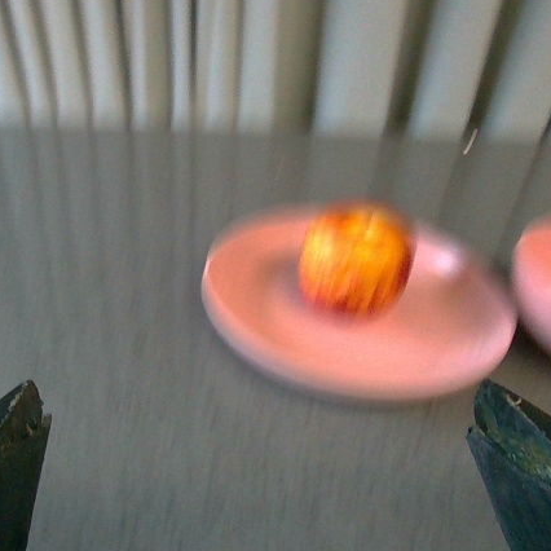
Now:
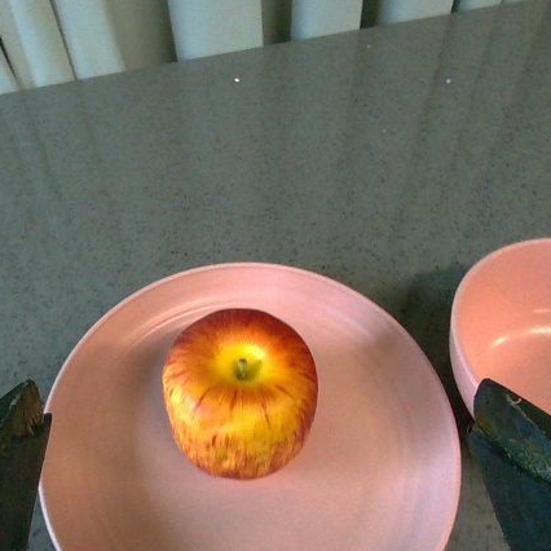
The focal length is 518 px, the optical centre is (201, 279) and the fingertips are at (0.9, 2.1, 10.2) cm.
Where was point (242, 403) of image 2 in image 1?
[361, 244]
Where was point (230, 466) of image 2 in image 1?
[344, 291]
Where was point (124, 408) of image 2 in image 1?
[260, 287]
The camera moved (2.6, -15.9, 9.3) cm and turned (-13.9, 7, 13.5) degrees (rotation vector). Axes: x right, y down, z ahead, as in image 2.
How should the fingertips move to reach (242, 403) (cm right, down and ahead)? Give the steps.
Same point in image 1: (361, 244)
Lens distortion: small
Without the rotation = (361, 244) rotated by (13.9, -7, -13.5) degrees = (273, 86)
Parallax in y = 86 - 403 = -317 px
Pixels from centre = 86 - 279 = -193 px
Depth = (focal length * move down - pixels from centre * move ahead) / parallax = (518 * (-15.9) - (-193) * 9.3) / (-317) = (-8236.2 - (-1794.9)) / (-317) = -6441.3 / (-317) = 20.3 cm
Right of the camera = (x - centre x) * depth / focal length = (242 - 201) * 20.3 / 518 = 1.6 cm
Down from the camera = (y - centre y) * depth / focal length = (403 - 279) * 20.3 / 518 = 4.9 cm
Offset = (right, down, depth) - fingertips = (1.6, 4.9, 20.3) - (0.9, 2.1, 10.2) = (0.7, 2.8, 10.1) cm
Is that point where the fingertips would close? no
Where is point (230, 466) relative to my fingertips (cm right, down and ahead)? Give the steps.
Same point in image 1: (344, 291)
Lens distortion: small
Without the rotation = (344, 291) rotated by (13.9, -7, -13.5) degrees = (265, 139)
Parallax in y = 139 - 466 = -327 px
Pixels from centre = 139 - 279 = -140 px
Depth = (focal length * move down - pixels from centre * move ahead) / parallax = (518 * (-15.9) - (-140) * 9.3) / (-327) = (-8236.2 - (-1302)) / (-327) = -6934.2 / (-327) = 21.2 cm
Right of the camera = (x - centre x) * depth / focal length = (230 - 201) * 21.2 / 518 = 1.2 cm
Down from the camera = (y - centre y) * depth / focal length = (466 - 279) * 21.2 / 518 = 7.7 cm
Offset = (right, down, depth) - fingertips = (1.2, 7.7, 21.2) - (0.9, 2.1, 10.2) = (0.3, 5.6, 11.0) cm
Is that point where the fingertips would close? no
